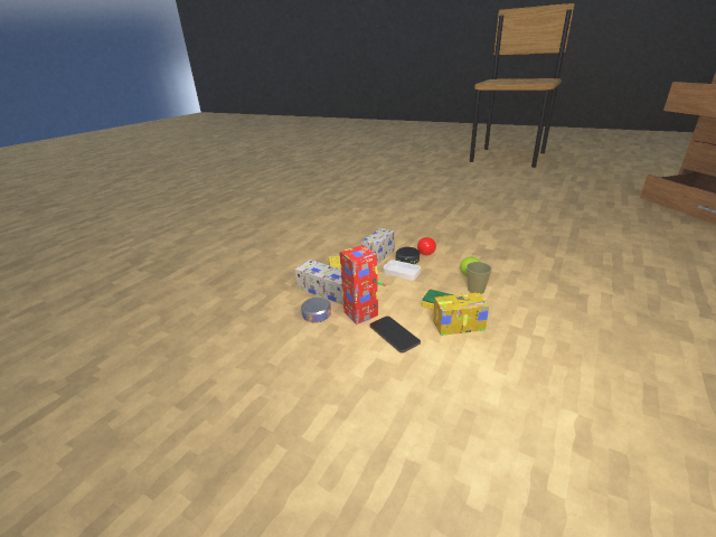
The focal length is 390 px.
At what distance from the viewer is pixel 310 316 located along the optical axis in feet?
3.520

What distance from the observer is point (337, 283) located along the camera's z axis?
1.132 meters

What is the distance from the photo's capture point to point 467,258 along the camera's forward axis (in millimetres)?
1246

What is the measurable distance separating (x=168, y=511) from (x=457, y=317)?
28.54 inches

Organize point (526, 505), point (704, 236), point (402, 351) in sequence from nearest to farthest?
1. point (526, 505)
2. point (402, 351)
3. point (704, 236)

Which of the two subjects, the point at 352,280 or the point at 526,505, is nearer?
the point at 526,505

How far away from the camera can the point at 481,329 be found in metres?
1.022

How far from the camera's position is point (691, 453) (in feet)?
2.292

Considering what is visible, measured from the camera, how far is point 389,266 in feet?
4.408

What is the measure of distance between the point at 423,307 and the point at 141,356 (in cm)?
76.8

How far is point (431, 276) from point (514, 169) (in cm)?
141.0

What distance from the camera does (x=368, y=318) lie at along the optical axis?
42.73 inches

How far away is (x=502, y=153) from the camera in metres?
2.678

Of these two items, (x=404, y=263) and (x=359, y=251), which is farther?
(x=404, y=263)

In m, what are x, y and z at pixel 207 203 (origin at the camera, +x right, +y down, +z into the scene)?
(-0.792, -0.345, 2.034)

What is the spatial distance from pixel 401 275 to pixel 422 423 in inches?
22.62

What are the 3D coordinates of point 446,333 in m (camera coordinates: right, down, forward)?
(0.234, 0.172, 1.014)
